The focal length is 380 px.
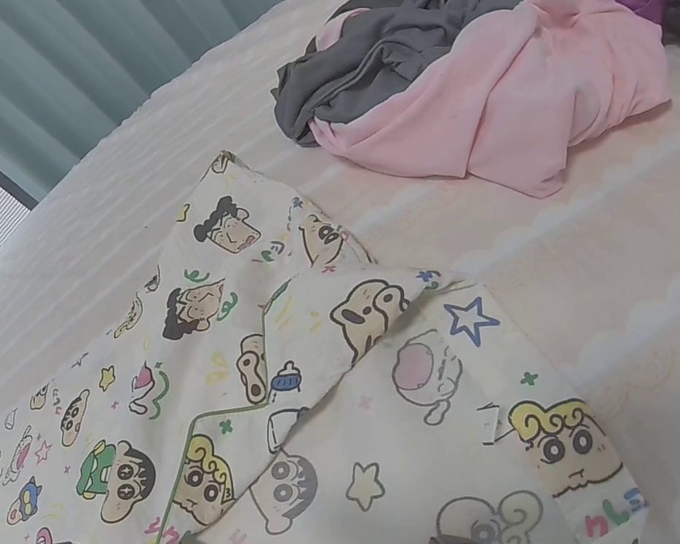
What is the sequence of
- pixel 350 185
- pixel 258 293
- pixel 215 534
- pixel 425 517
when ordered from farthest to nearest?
pixel 350 185, pixel 258 293, pixel 215 534, pixel 425 517

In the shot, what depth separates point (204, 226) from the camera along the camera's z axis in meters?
0.303

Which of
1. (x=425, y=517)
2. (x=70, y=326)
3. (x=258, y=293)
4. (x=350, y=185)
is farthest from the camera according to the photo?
(x=70, y=326)

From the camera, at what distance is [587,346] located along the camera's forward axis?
164 mm

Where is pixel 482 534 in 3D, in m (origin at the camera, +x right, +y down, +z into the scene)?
(0.062, 0.097, 0.124)

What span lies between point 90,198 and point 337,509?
77.1cm

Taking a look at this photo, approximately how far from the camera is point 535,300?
0.619ft

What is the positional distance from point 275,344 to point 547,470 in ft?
0.494

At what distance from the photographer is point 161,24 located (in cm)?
117.3

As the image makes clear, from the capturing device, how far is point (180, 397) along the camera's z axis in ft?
0.737

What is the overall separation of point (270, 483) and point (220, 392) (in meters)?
0.069

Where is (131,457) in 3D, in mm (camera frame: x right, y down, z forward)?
(-131, 116, 194)

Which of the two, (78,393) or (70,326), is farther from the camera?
(70,326)

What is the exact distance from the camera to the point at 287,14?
842mm

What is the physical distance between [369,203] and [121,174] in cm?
58.3

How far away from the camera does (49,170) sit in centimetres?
125.1

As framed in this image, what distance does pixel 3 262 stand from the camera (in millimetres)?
833

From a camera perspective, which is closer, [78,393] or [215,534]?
[215,534]

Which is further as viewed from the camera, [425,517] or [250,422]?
[250,422]

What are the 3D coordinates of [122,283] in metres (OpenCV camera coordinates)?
(-0.235, 0.005, 0.369)

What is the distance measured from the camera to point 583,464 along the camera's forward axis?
126mm

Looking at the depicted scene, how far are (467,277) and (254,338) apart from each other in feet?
0.421

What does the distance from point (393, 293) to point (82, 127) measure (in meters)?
1.554
